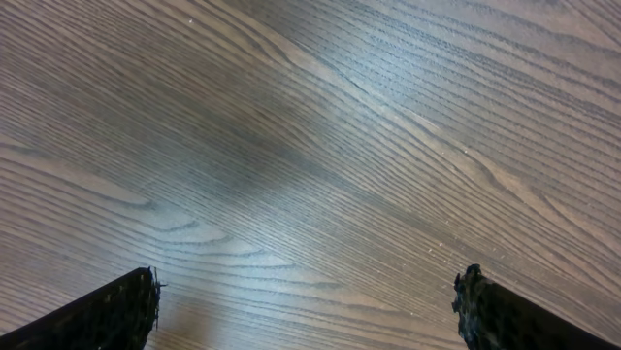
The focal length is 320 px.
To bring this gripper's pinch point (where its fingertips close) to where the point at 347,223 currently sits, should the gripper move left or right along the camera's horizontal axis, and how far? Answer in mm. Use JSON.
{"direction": "right", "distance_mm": 32}

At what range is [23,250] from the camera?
0.859 feet

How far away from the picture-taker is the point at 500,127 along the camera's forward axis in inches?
10.05

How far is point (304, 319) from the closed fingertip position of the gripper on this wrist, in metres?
0.236

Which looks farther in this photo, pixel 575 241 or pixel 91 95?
pixel 575 241

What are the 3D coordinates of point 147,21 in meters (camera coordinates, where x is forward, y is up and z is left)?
(0.214, 0.105, 0.112)

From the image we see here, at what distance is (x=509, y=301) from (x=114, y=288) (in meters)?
0.097

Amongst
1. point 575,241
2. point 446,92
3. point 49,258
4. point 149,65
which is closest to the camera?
point 149,65

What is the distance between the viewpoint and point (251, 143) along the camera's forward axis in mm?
246

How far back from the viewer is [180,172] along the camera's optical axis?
0.250 meters

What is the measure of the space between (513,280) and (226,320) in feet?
0.927

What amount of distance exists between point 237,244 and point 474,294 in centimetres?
21.8

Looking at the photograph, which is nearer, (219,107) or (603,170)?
(219,107)

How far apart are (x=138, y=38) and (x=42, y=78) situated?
7.5 cm

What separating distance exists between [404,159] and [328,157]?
6.3 centimetres

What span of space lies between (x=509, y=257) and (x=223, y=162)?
0.909 feet

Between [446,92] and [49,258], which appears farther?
[49,258]

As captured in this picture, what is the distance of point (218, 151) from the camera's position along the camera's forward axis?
24.6 centimetres

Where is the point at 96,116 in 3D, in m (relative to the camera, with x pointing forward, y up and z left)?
(0.231, 0.044, 0.159)

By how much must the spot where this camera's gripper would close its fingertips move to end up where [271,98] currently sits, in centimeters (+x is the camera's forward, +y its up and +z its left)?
(14.0, 9.1, 2.9)

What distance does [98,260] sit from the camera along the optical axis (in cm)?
27.0

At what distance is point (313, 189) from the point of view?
0.262m

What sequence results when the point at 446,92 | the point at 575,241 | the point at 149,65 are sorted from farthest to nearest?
the point at 575,241, the point at 446,92, the point at 149,65

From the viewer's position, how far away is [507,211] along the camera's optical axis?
0.281 meters

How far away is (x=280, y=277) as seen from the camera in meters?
0.288

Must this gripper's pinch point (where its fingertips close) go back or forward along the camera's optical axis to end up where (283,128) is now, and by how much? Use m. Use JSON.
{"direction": "forward", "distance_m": 0.148}

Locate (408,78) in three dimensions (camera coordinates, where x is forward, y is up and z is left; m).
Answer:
(0.238, 0.074, -0.073)
